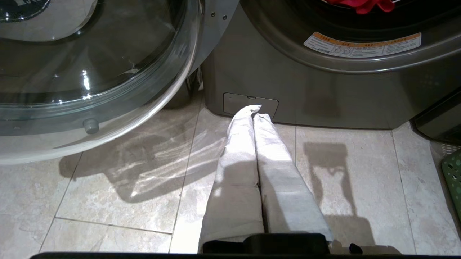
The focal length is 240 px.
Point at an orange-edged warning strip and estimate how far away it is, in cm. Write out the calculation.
Location: (361, 45)
Endpoints: (304, 45), (420, 45)
Size in pixels = 420 − 304 = 116 px
True size ≈ 24.5 cm
Distance from the camera = focal length × true size ÷ size in pixels = 240 × 24.5 ÷ 116 = 50.7 cm
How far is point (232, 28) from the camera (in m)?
0.469
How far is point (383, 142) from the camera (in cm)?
77.8
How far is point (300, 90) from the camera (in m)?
0.616
